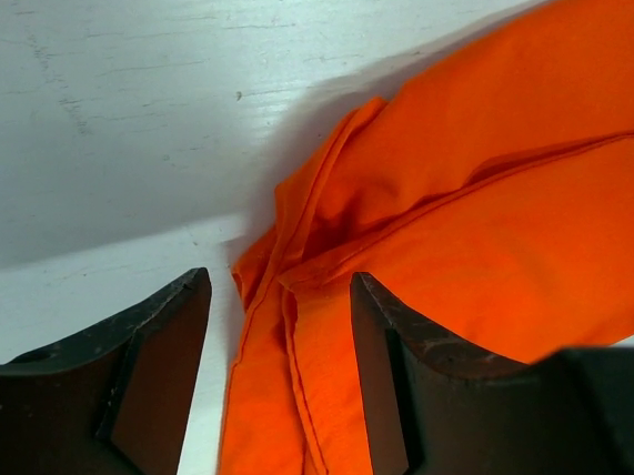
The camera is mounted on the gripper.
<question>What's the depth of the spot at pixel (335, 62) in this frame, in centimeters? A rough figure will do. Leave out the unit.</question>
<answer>16</answer>
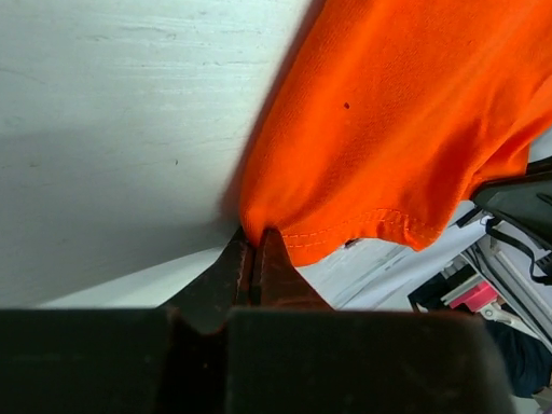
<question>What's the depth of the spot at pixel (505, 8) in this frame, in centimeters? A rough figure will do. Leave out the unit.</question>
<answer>10</answer>
